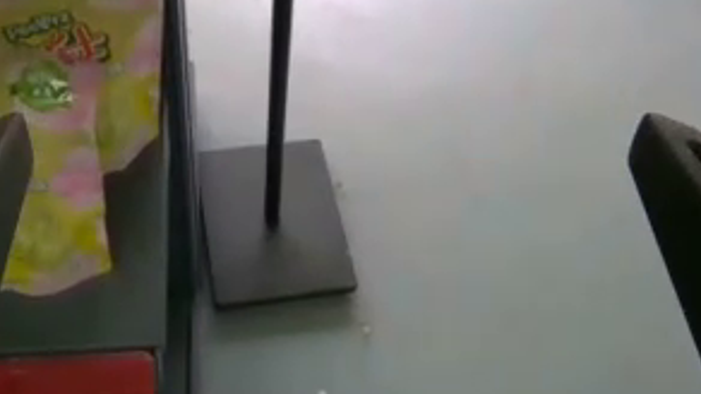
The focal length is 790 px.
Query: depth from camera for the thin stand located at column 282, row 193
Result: 4.1 feet
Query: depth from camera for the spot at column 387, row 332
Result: 4.0 feet
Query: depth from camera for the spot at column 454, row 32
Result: 5.2 feet
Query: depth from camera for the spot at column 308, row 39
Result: 4.9 feet
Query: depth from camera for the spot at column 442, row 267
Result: 4.3 feet
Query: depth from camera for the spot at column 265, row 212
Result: 3.9 feet
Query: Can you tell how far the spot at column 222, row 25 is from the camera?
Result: 4.9 feet
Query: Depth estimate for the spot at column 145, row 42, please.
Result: 2.0 feet
